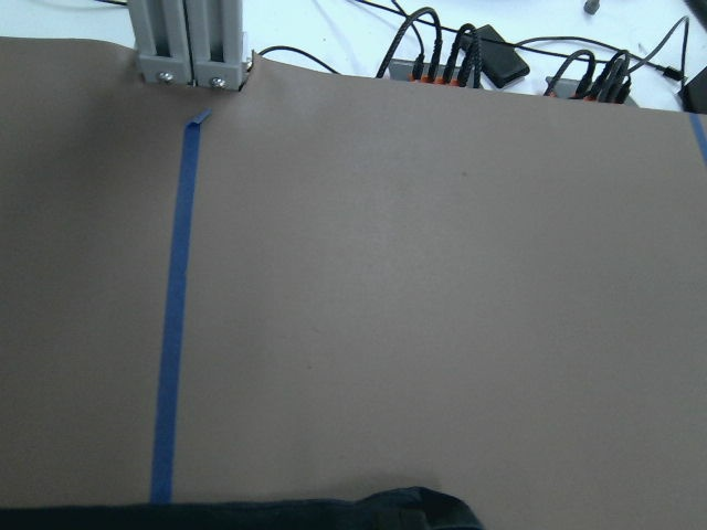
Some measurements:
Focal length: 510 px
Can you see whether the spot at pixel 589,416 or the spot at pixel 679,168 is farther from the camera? The spot at pixel 679,168.
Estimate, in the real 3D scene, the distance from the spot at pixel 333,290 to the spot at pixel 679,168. 31.0 centimeters.
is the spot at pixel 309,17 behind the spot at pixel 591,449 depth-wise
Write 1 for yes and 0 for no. 1
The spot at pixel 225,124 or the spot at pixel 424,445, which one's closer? The spot at pixel 424,445.
